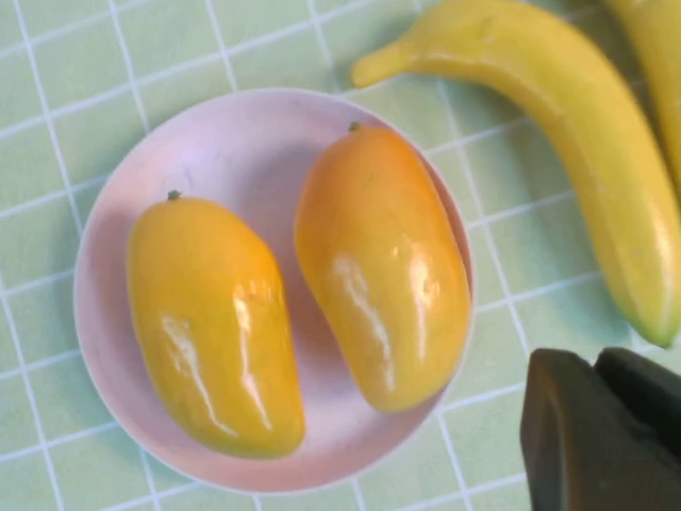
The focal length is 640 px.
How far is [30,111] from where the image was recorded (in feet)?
1.11

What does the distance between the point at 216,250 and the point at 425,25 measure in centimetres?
13.8

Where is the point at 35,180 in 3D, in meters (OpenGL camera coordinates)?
(-0.156, 0.044, -0.337)

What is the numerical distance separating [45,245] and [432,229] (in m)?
0.20

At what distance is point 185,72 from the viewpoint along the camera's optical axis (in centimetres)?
33.0

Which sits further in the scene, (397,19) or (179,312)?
(397,19)

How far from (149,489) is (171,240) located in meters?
0.14

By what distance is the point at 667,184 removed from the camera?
26.6 centimetres

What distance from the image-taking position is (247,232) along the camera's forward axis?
27.0 centimetres

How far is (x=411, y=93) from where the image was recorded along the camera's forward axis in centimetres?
31.3

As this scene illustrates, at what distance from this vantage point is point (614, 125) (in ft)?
0.86

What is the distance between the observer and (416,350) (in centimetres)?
25.6

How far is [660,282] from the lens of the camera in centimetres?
26.5

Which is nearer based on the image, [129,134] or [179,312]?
[179,312]

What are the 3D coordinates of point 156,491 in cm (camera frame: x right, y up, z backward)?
(-8.9, -11.2, -32.0)

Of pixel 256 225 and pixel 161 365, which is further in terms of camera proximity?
pixel 256 225

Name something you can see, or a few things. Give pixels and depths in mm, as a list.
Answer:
- banana (564, 116): 269 mm

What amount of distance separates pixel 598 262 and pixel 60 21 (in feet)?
0.97
